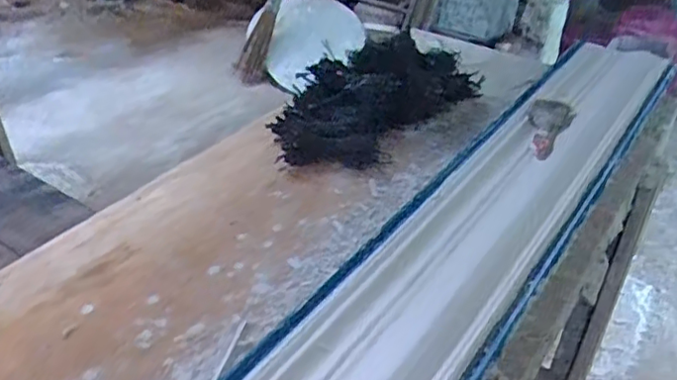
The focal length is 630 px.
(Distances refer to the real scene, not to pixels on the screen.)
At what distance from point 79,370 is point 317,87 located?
592 mm

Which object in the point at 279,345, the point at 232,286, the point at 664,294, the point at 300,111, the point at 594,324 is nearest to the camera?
the point at 279,345

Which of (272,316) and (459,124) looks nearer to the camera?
(272,316)

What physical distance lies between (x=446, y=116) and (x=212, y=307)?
1.816ft

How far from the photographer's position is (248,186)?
97.8cm

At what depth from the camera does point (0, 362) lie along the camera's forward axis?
0.68 meters

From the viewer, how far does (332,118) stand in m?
1.06

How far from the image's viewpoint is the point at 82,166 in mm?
2371

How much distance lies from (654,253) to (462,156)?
1.34m

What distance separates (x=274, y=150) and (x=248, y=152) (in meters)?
0.04

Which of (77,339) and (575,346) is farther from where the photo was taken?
(575,346)

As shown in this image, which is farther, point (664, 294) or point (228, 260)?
point (664, 294)

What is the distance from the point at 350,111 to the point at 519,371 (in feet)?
1.71

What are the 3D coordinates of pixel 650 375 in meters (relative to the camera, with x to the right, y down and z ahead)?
(0.806, 0.479, 1.623)

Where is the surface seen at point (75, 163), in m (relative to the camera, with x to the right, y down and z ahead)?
(-0.989, -0.099, 2.368)

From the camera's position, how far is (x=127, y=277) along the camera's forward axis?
77.7 cm

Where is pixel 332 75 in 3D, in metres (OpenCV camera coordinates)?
(-0.011, -0.196, 1.076)

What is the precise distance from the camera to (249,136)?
3.451 ft

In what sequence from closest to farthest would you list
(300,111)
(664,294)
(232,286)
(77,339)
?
(77,339) < (232,286) < (300,111) < (664,294)

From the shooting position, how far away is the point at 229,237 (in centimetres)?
87.0

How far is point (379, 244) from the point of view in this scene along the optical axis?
0.76m

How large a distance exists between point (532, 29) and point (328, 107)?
1.34 metres

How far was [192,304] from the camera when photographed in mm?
760
